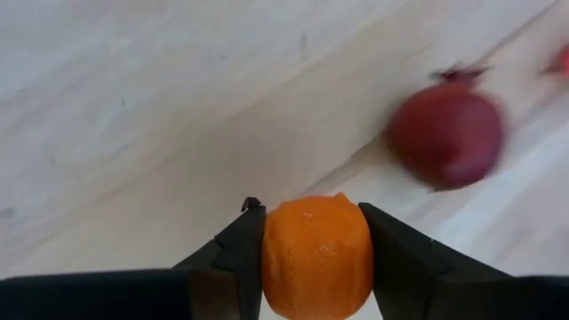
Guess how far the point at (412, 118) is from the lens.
122 mm
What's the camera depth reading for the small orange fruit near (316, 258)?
79 mm
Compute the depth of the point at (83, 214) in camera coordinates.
113 mm
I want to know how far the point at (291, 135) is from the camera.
137 mm
